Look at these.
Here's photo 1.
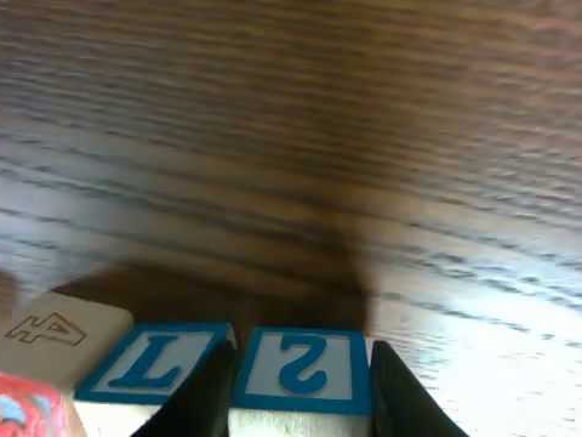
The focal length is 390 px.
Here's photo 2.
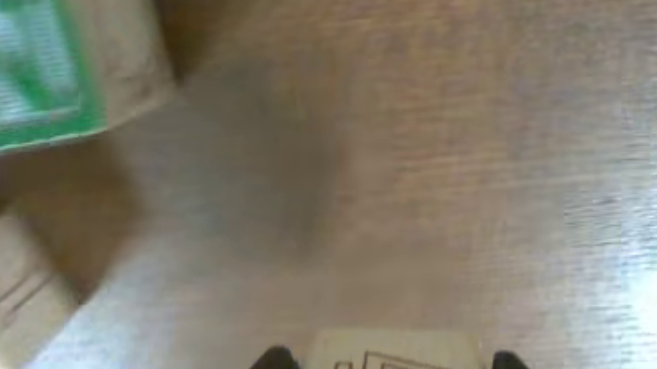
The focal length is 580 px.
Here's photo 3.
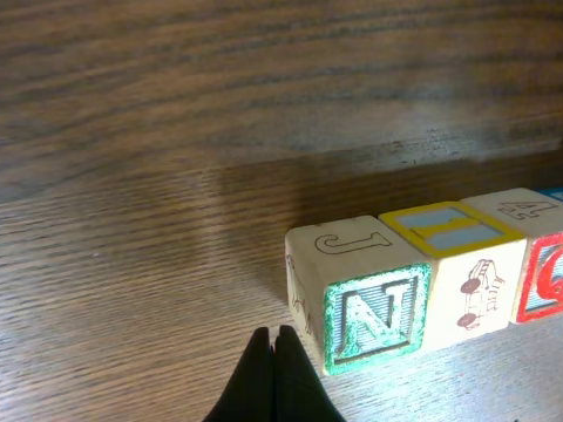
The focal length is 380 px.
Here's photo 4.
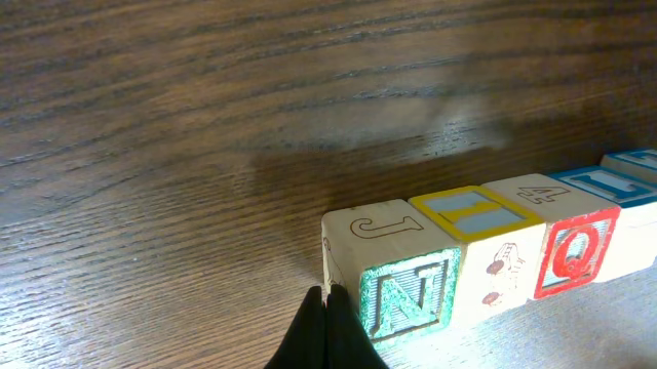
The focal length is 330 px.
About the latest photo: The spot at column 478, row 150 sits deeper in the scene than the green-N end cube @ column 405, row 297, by 2.8cm.
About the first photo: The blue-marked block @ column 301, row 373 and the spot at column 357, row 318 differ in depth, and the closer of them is the blue-marked block @ column 301, row 373.
